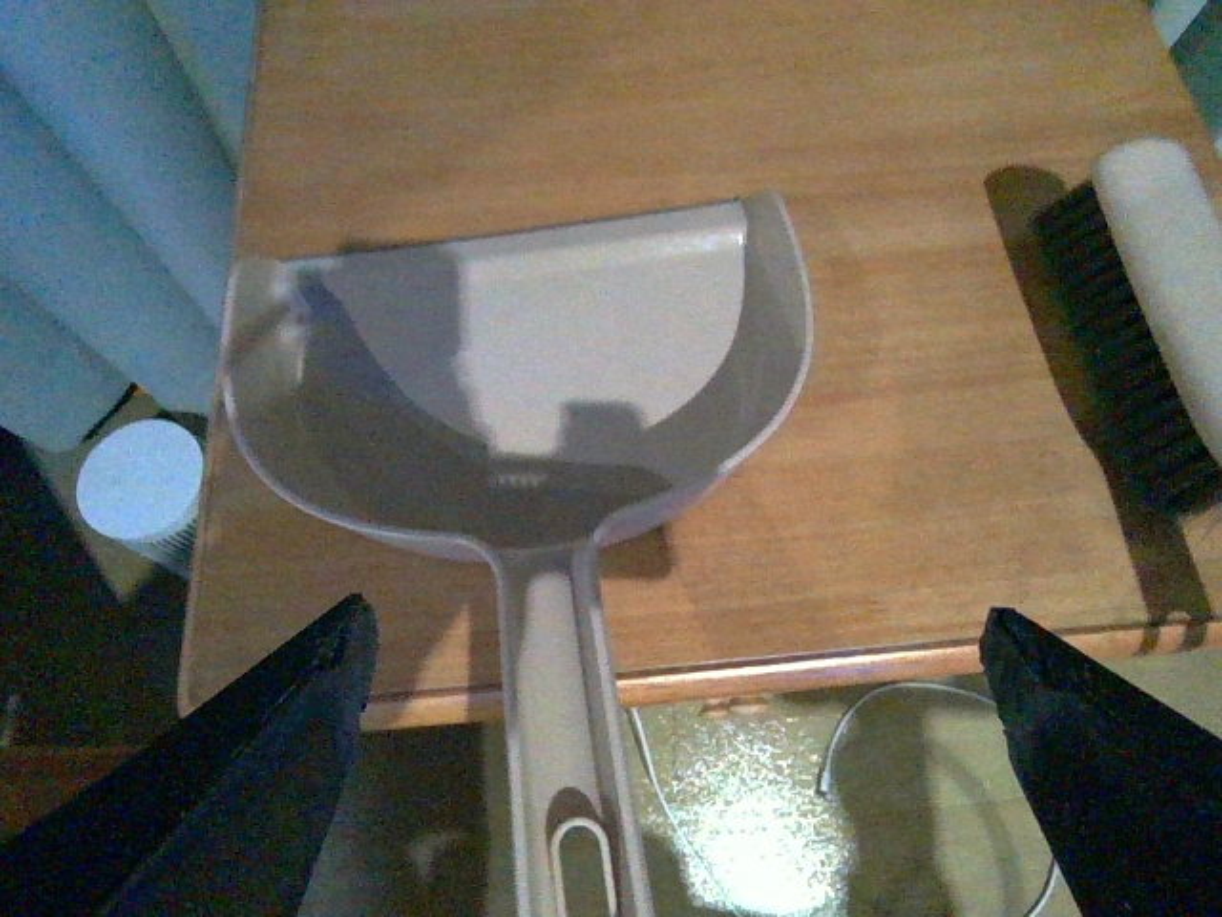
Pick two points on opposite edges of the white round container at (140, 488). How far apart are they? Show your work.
Physical span ≈ 11.3 cm
Opposite edges: (121, 543), (180, 425)
Span in the image = √((180 − 121)² + (543 − 425)²) = 132 px
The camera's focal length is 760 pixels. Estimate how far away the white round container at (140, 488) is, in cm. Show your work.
Distance = focal length × physical span / span in the image = 760 × 11.3 / 132 = 65.1 cm
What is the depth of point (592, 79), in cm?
39.1
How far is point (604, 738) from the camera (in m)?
0.20
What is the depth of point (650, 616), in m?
0.29
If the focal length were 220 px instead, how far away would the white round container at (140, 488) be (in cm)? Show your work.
Distance = focal length × physical span / span in the image = 220 × 11.3 / 132 = 18.8 cm
